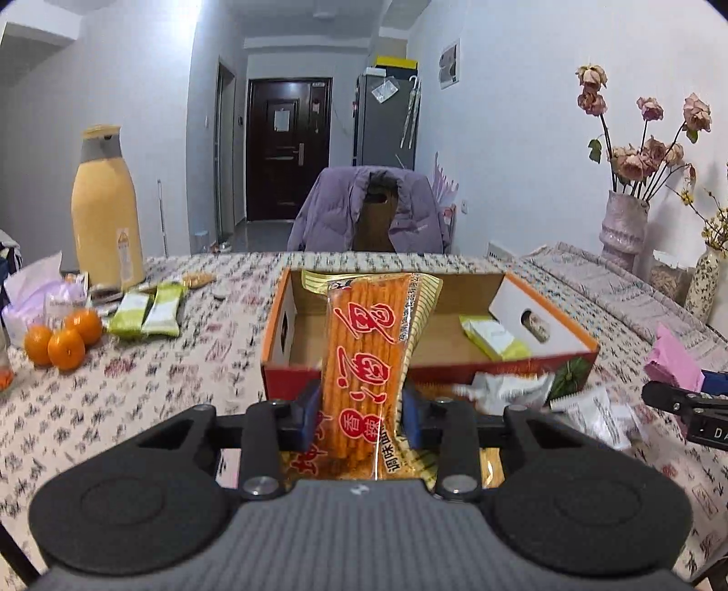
Prompt: What depth would a depth sensor at the camera report for the spot at pixel 105,409?
Response: 0.26 meters.

Prompt: what's the gap in depth from the spot at pixel 155,437 to the spot at pixel 275,152
Response: 4.20 meters.

Prompt: How far is the spot at pixel 174,227 from where the picture was taken?
Response: 2.46 meters.

Prompt: Which is closer to the camera if you compare the spot at pixel 442,35 and the spot at pixel 599,293?
Response: The spot at pixel 599,293.

Prompt: Estimate the distance that separates the spot at pixel 174,227 and the spot at pixel 599,293.
Response: 2.84 meters.

Prompt: From this vantage point, how far off is the spot at pixel 265,205?
Response: 4.53 meters.

